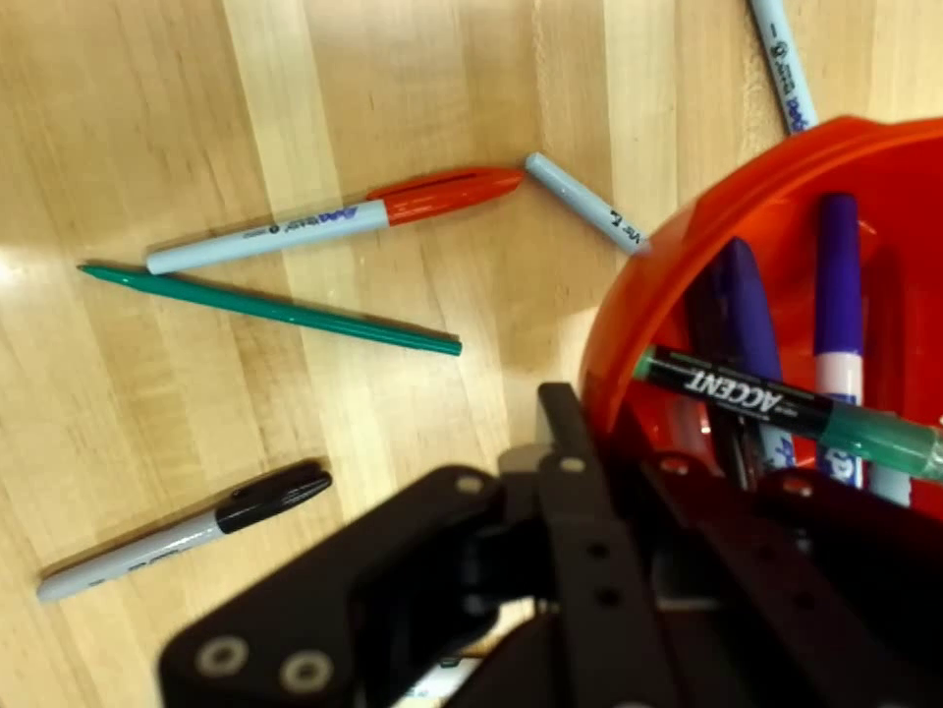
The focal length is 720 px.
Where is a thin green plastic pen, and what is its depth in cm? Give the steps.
Position in the image: (270, 309)
Endpoints: (78, 268), (460, 350)
Size in pixels = √((460 − 78)² + (350 − 268)²) = 391 px
True size ≈ 14.8 cm
Distance from the camera = focal length × true size ÷ size in pixels = 720 × 14.8 ÷ 391 = 27.3 cm
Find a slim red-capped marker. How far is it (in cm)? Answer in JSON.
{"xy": [336, 225], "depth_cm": 26.8}
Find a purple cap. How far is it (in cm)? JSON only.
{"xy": [839, 286], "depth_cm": 17.8}
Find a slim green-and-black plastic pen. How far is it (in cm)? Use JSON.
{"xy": [876, 439], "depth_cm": 15.8}
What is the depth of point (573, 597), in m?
0.087
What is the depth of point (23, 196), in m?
0.259
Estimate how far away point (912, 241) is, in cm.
18.8
